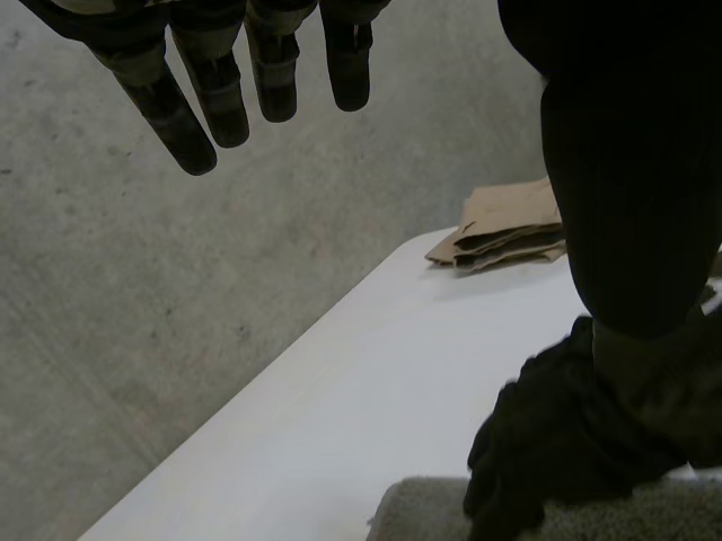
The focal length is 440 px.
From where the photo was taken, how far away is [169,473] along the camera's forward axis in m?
0.576

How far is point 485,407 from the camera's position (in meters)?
0.400

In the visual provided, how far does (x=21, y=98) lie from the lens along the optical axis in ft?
1.833

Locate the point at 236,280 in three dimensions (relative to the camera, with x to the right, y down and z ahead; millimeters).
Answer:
(-205, 10, 723)

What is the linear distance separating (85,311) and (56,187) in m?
0.166

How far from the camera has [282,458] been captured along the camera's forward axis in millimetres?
479

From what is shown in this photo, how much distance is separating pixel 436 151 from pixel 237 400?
74.4cm

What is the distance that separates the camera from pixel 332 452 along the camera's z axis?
44.3cm

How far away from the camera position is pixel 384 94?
3.221 ft

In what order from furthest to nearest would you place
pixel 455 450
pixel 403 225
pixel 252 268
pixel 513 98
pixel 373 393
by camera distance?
pixel 513 98, pixel 403 225, pixel 252 268, pixel 373 393, pixel 455 450

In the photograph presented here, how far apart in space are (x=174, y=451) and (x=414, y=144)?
2.608 ft

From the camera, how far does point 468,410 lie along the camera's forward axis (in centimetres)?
40.5

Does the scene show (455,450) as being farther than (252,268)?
No

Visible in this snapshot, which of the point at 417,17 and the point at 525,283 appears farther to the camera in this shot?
the point at 417,17

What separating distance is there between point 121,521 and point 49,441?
0.439 feet

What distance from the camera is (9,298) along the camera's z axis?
531mm

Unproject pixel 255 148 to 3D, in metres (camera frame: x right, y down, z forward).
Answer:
(-0.185, -0.219, 0.767)

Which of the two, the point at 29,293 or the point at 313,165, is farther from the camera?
the point at 313,165

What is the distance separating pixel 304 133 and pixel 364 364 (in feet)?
1.561

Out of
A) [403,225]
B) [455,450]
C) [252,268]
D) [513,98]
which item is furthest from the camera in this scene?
[513,98]

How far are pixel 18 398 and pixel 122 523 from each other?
19.6 centimetres

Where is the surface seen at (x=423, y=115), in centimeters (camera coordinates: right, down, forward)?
(14.9, -38.4, 106.7)

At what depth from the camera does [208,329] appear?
2.248 ft
